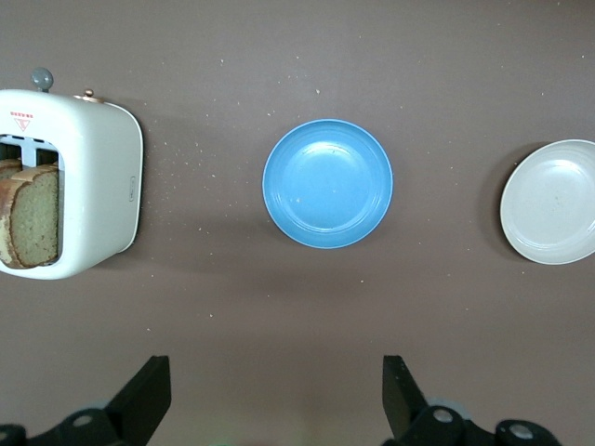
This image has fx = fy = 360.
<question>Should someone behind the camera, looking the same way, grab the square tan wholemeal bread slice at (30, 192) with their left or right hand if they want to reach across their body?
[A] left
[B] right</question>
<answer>B</answer>
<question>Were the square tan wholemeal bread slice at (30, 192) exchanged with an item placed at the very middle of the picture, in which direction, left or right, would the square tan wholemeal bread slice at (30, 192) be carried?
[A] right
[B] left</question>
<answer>A</answer>
